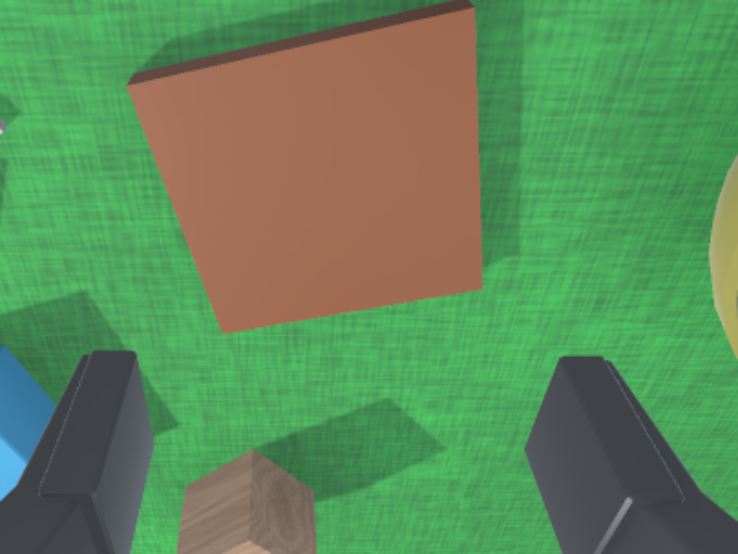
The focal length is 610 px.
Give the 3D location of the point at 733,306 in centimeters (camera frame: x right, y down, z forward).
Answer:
(8.7, 0.7, 16.0)

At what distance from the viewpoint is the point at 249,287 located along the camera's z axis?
18.3 cm

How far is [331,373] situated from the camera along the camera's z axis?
0.728ft

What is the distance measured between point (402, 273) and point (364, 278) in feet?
0.038

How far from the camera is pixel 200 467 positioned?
24.8cm

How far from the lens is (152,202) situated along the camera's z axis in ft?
0.560

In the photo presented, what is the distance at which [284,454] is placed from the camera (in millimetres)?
248

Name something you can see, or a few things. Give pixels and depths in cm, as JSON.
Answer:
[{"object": "tile", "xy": [326, 167], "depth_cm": 16.1}]

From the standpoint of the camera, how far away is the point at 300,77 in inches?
5.75

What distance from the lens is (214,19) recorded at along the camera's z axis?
0.471 feet

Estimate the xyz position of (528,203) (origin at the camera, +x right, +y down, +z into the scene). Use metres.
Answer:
(0.046, -0.021, 0.187)

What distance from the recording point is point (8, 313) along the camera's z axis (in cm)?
18.8

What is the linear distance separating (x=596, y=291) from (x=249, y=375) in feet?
0.401
